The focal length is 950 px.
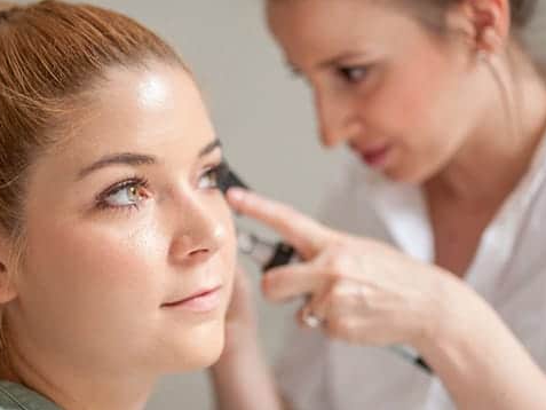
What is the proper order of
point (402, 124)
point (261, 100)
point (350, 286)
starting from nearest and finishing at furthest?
point (350, 286), point (402, 124), point (261, 100)

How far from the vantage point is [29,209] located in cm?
71

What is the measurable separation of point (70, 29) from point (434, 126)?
453mm

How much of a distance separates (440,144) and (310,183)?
1.09 ft

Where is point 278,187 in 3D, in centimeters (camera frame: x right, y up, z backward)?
(1, 2, -131)

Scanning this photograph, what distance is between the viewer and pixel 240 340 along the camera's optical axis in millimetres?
1062

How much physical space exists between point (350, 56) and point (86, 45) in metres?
0.34

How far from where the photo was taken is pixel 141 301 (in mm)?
707

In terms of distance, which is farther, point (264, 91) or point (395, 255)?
point (264, 91)

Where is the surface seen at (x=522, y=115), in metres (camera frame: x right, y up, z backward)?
(0.28, 0.10, -1.08)

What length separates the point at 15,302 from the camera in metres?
0.76

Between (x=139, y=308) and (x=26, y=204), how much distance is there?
0.11 metres

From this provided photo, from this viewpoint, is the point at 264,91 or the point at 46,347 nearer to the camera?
the point at 46,347

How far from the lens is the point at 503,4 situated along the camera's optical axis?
981 millimetres

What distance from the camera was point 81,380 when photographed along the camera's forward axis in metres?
0.77

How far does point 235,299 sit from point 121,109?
39 cm

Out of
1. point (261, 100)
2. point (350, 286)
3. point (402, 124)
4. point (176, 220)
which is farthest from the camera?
point (261, 100)

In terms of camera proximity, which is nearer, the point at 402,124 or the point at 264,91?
the point at 402,124

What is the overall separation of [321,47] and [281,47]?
0.07 metres

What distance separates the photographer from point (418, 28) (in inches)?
38.4

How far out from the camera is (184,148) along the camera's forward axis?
0.73 metres

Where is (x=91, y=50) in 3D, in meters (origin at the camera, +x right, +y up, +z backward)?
(-0.14, 0.12, -0.72)

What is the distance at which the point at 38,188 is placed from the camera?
0.70 metres
